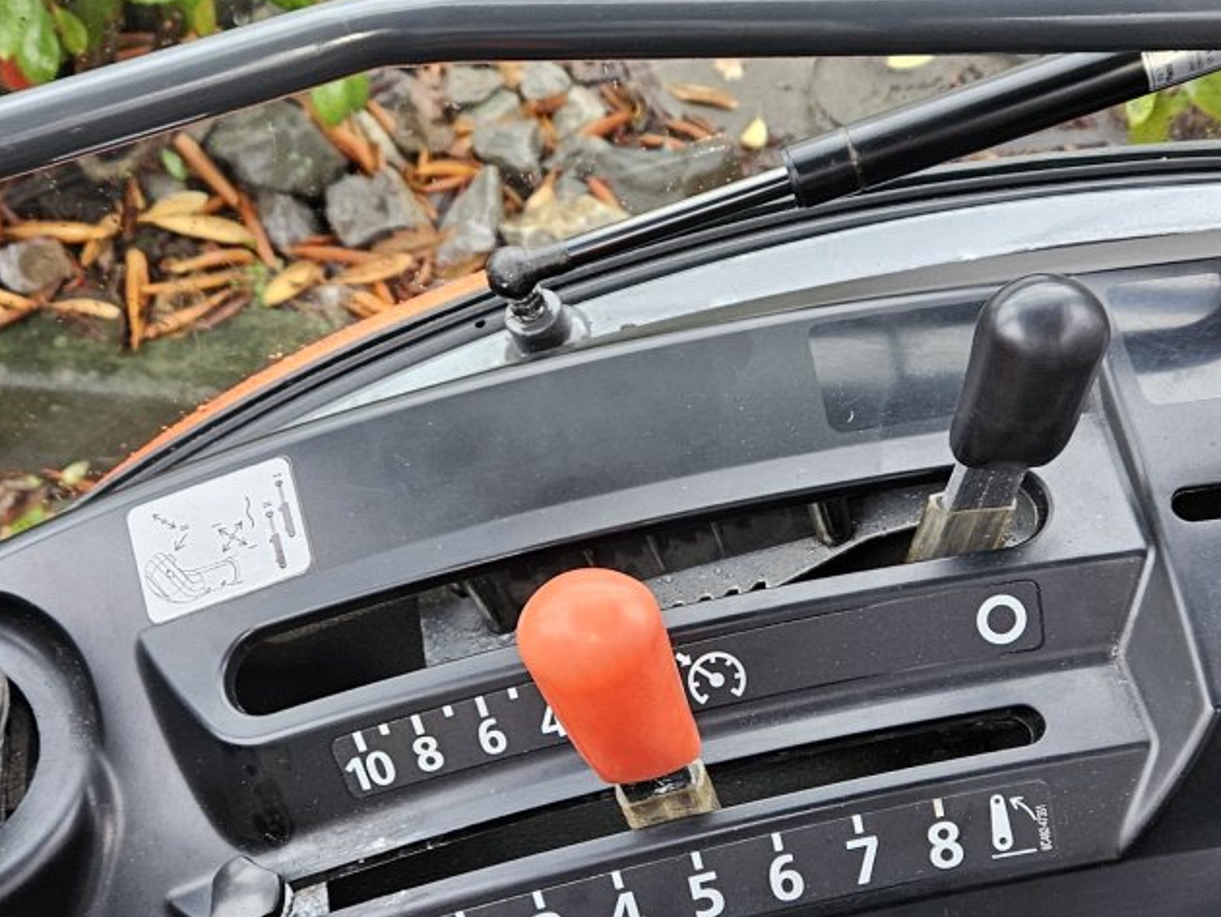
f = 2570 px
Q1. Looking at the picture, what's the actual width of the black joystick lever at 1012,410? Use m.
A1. 0.030 m

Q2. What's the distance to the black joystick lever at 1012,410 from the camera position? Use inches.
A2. 26.4 in

